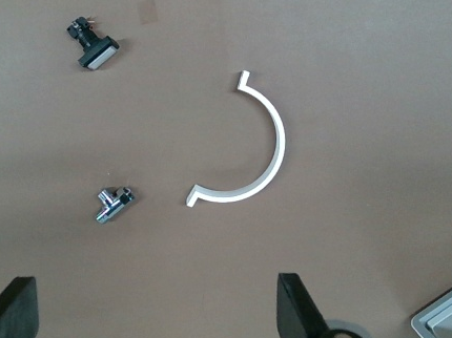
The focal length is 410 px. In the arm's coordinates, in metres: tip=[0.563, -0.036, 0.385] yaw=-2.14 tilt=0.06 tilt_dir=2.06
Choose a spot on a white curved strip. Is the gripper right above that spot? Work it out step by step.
White curved strip: pixel (199, 193)
Spot straight below the gripper: (186, 135)
Offset right in the image ~ 0.016 m
Offset up in the image ~ -0.077 m
Image right, in the arm's axes = (cos(yaw), sin(yaw)) = (cos(-2.14), sin(-2.14)) = (-0.539, -0.842)
Image up, in the arm's axes = (-sin(yaw), cos(yaw)) = (0.842, -0.539)
Move = offset right * image right + offset up * image up = 0.016 * (-0.539, -0.842) + (-0.077) * (0.842, -0.539) = (-0.073, 0.028) m
Goal = tip + move = (0.563, -0.036) + (-0.073, 0.028) = (0.490, -0.008) m
Length of the move = sqrt((-0.073)**2 + 0.028**2) = 0.078 m
Lined up (within 0.02 m)? 0.078 >= 0.02, so no
